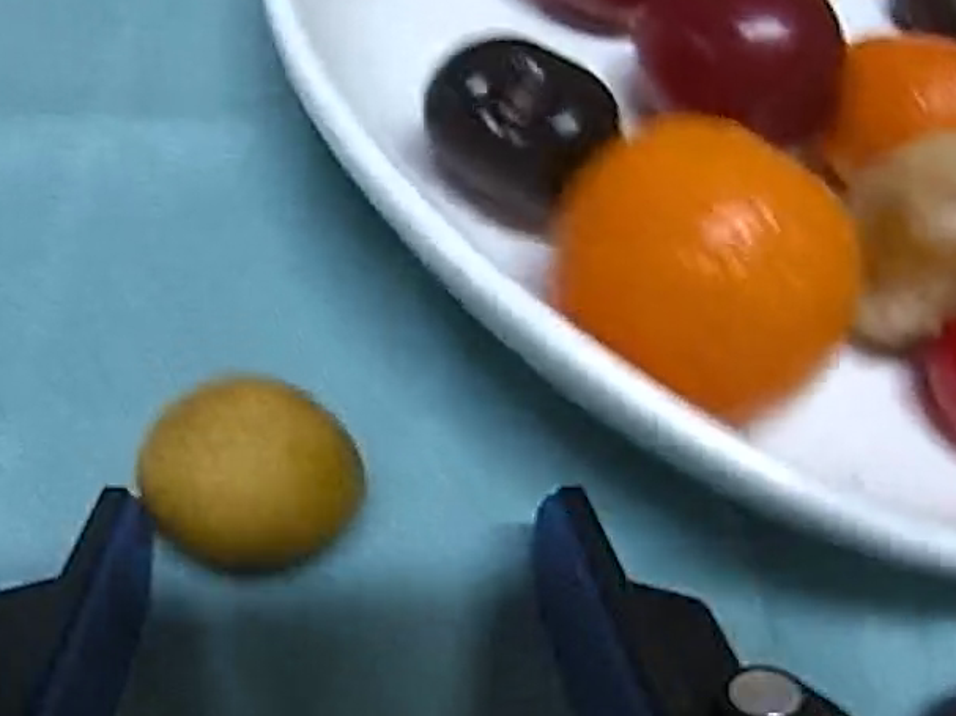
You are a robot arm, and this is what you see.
Suppose the image is cut down the middle and the two halves trade places. Would the yellow-green fruit at (243,472) then sit in the right-hand half? Answer: yes
Suppose someone pokes the yellow-green fruit at (243,472) so it slides right in the picture; does it go toward the centre or away from the centre of the frame? Answer: toward the centre
